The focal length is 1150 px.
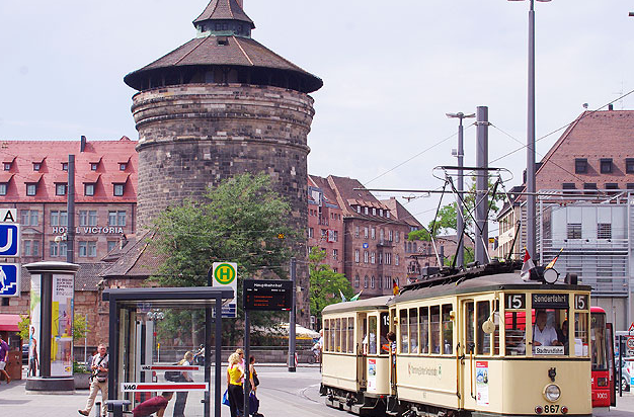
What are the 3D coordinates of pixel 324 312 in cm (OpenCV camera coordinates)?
(20, 272, 3001)

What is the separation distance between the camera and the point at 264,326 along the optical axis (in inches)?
2472

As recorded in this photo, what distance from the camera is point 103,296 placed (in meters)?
13.7

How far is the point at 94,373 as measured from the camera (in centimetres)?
2208

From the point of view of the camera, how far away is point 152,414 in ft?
48.4

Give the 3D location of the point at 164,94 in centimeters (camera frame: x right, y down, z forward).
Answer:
(-856, -639, 6463)

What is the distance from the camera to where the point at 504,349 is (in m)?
17.0

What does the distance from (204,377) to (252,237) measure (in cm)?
4566

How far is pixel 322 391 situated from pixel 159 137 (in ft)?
121

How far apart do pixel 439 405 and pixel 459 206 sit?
1261 cm

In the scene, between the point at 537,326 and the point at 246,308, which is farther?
the point at 246,308

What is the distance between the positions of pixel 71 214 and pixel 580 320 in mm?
53205

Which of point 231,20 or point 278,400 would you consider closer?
point 278,400

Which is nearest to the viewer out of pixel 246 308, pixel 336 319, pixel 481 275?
pixel 481 275

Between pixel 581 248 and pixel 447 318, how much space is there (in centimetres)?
4934

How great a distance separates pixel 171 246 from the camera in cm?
5960

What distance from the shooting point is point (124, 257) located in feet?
226

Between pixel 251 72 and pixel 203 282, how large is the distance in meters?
13.3

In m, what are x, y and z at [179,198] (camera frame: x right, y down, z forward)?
(-7.79, -0.55, 65.21)

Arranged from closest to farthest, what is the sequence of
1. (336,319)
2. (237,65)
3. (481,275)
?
(481,275) < (336,319) < (237,65)

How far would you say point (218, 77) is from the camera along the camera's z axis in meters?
65.1

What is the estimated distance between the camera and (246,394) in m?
21.2
